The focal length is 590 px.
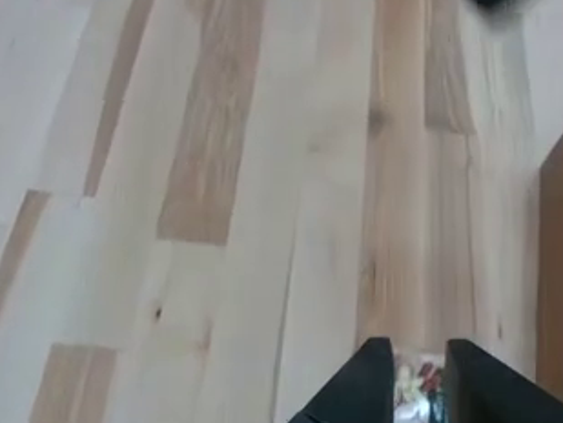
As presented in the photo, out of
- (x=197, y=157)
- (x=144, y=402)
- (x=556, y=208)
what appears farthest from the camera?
(x=197, y=157)

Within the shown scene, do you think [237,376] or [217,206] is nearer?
[237,376]

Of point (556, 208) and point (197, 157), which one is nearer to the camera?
point (556, 208)

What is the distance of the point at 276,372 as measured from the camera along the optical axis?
13.76 inches

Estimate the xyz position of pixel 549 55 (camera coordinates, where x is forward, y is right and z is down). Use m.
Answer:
(0.486, 0.227, -0.133)

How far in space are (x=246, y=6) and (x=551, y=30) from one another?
0.261 m

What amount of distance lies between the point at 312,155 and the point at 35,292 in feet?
0.652

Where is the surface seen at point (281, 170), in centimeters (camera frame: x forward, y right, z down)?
(42.2, 0.1, -2.8)

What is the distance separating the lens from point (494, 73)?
474 millimetres

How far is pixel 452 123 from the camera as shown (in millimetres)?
448

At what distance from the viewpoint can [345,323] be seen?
36.6cm

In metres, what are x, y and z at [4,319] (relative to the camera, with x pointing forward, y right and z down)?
(0.366, -0.160, 0.064)

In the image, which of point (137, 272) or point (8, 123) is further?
point (8, 123)

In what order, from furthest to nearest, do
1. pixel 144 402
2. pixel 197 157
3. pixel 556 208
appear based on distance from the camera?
pixel 197 157
pixel 556 208
pixel 144 402

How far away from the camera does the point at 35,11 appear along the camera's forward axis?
49.1 centimetres

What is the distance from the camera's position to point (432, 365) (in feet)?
1.144

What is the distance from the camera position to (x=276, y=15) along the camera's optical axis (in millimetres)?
498

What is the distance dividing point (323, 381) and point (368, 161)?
16.4 centimetres

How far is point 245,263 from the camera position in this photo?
38.6 centimetres

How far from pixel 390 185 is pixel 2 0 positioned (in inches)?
12.97

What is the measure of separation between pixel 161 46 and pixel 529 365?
353 millimetres

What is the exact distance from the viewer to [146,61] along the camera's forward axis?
0.469 m

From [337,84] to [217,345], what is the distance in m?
0.222
